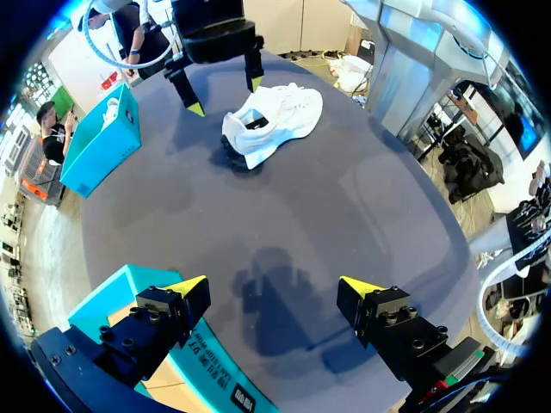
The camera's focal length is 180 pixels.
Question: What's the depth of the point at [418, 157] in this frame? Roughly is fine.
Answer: The depth is 118 cm.

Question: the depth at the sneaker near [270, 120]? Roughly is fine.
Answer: 31 cm or so.

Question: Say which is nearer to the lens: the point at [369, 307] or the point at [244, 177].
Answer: The point at [369, 307] sits closer.

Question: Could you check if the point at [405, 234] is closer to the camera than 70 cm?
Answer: Yes

